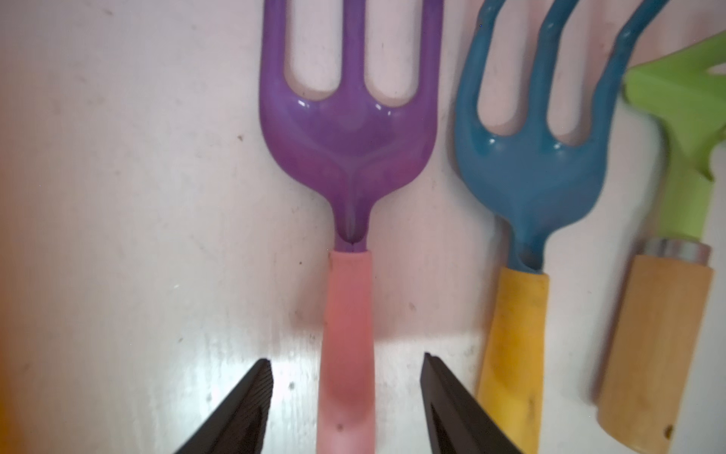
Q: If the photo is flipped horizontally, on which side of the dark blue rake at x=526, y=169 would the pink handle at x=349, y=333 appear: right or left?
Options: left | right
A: right
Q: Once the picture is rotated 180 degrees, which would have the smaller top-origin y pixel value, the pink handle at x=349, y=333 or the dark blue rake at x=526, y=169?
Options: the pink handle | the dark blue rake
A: the pink handle
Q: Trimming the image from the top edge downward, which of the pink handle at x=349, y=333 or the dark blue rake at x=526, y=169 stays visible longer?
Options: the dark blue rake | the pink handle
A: the pink handle
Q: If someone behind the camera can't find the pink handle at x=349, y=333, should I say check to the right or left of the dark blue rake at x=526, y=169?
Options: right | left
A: left
